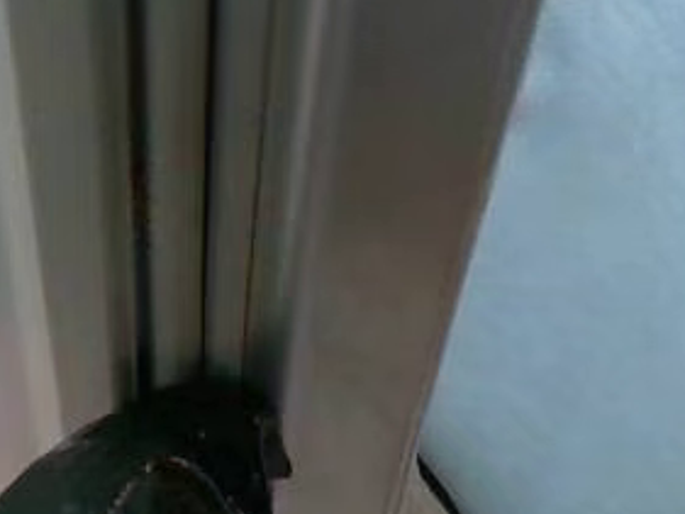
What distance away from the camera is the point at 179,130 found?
76 mm

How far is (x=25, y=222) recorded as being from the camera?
0.276ft

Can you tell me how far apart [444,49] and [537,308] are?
14.96 inches

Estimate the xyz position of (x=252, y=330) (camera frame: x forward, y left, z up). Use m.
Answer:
(0.090, 0.008, -0.007)

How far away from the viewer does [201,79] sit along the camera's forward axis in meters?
0.07

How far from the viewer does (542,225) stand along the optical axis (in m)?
0.45

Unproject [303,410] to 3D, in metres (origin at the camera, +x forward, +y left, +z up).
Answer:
(0.099, 0.004, -0.016)

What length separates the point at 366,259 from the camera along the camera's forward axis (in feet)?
0.29

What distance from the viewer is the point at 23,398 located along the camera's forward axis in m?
0.10

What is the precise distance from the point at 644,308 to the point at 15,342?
0.35m

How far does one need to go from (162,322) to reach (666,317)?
350 mm

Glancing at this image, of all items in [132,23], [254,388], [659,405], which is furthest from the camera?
[659,405]

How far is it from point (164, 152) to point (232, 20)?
1.2cm

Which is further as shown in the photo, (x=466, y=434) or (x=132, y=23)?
(x=466, y=434)

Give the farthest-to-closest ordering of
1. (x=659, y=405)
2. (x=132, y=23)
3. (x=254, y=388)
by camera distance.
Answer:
(x=659, y=405), (x=254, y=388), (x=132, y=23)

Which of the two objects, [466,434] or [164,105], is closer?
[164,105]

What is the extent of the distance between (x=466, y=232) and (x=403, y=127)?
0.02 metres

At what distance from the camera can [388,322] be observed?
97 mm

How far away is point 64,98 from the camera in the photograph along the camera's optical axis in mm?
74

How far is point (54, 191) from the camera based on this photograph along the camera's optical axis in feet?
0.26

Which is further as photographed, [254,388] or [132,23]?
[254,388]

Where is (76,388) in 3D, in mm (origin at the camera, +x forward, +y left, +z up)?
(94, 24, -12)
